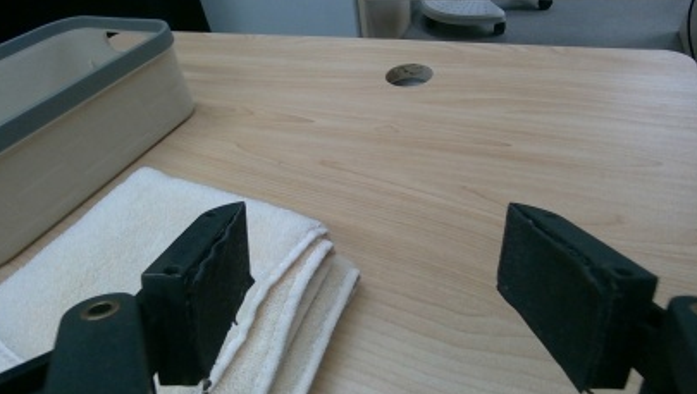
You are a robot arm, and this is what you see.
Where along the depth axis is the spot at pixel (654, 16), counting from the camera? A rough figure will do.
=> ~159 cm.
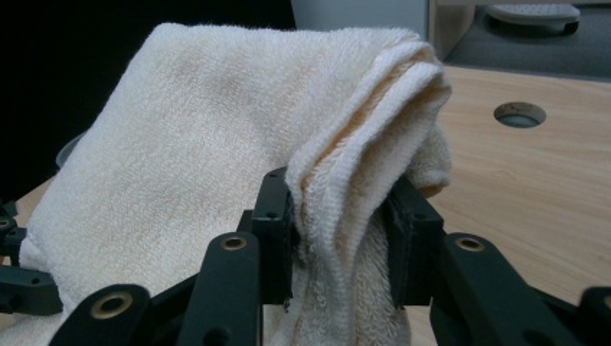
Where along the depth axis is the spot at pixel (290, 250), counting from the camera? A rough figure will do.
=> ~8 cm.
